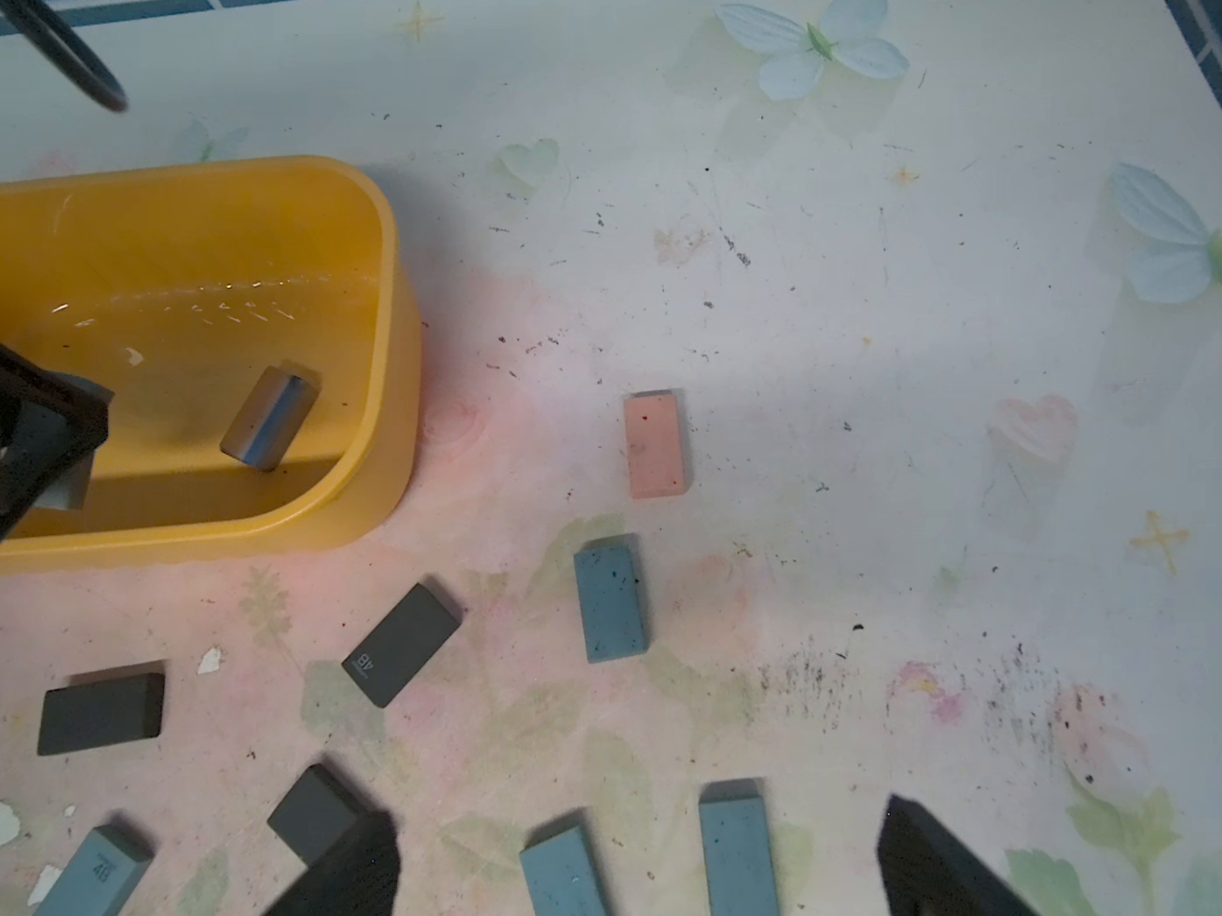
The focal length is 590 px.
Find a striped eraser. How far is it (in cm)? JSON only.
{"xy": [269, 418], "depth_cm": 27.5}
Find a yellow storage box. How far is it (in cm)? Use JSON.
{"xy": [381, 312], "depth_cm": 23.8}
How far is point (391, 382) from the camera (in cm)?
23.5
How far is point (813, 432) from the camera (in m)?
0.283
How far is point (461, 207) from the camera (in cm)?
33.6
